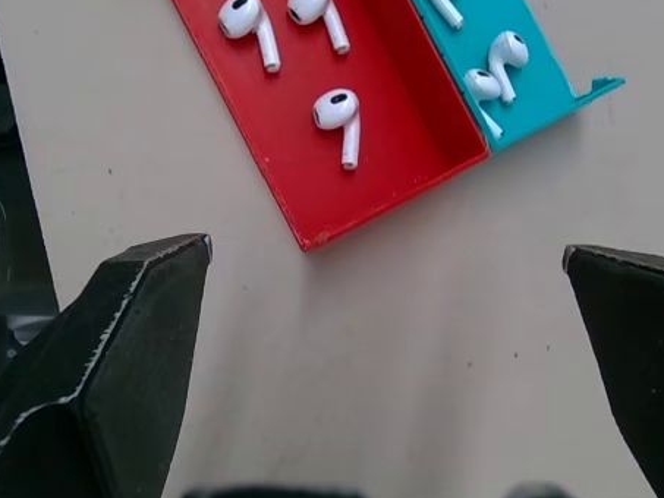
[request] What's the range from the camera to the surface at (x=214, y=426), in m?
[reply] about 0.198 m
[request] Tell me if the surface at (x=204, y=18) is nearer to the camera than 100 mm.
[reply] nope
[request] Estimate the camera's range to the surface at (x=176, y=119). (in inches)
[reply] about 8.3 in
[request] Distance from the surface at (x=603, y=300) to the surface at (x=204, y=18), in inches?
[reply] about 7.1 in
